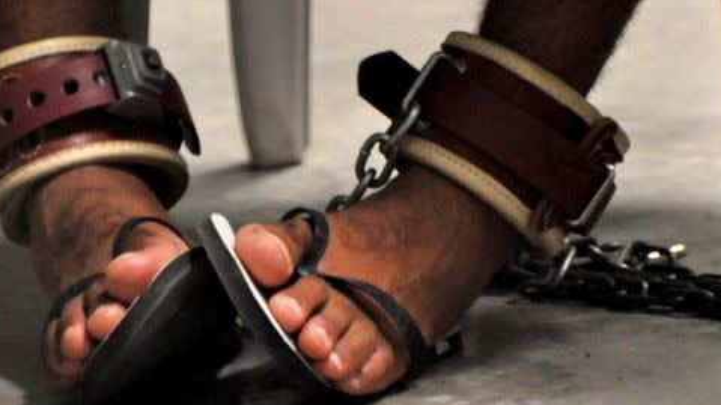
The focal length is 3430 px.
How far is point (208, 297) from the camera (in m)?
1.693
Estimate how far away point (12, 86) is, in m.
1.788
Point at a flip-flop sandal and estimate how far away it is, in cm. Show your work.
Position in the image: (309, 268)
Opposite edges: (197, 229), (435, 362)
Size in pixels = sqrt((435 - 197)^2 + (362 - 229)^2) = 273 px
Actual size ≈ 13.3 cm
Depth = focal length * actual size / size in pixels = 3430 * 13.3 / 273 = 167.1 cm
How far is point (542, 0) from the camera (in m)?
1.780
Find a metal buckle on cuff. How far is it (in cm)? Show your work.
Position in the image: (136, 82)
Opposite edges: (122, 41), (152, 124)
Size in pixels = sqrt((152 - 122)^2 + (124 - 41)^2) = 88 px
Actual size ≈ 4.6 cm
Depth = focal length * actual size / size in pixels = 3430 * 4.6 / 88 = 179.3 cm
